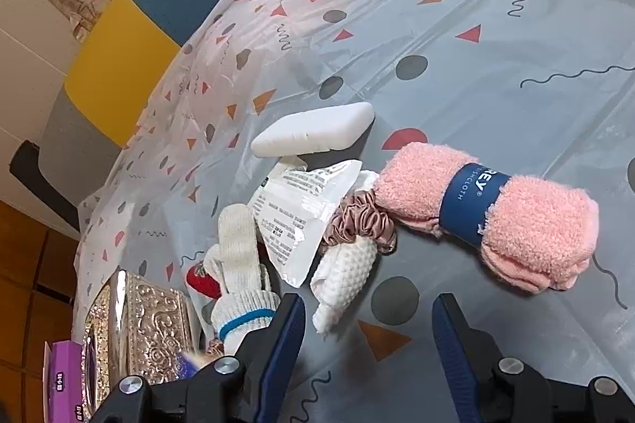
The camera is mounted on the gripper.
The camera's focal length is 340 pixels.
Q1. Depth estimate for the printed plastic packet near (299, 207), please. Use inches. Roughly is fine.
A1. Estimated at 8 inches.

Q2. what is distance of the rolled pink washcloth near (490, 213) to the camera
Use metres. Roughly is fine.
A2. Roughly 0.15 metres from the viewpoint.

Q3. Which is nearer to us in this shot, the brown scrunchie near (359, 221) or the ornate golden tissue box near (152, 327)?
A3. The brown scrunchie is the nearer one.

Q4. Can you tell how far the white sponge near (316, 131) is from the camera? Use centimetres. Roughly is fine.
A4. Its depth is about 25 centimetres.

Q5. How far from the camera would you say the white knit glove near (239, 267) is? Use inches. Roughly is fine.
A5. 9 inches.

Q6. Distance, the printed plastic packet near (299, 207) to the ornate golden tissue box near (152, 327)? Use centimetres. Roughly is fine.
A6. Approximately 18 centimetres.

